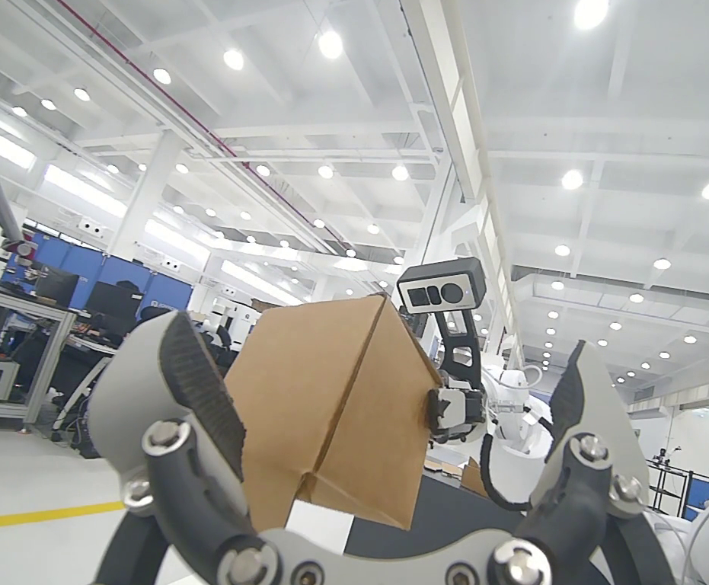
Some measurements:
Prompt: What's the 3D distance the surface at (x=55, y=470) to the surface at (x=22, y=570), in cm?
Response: 99.7 centimetres

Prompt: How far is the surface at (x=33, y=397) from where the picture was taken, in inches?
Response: 99.8 inches

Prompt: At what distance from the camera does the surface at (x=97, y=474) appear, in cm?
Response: 225.0 centimetres

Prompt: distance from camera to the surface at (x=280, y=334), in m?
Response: 0.178 metres

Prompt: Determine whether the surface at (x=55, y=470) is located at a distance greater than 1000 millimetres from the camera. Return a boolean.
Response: true

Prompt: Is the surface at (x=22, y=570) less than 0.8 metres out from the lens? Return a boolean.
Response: false

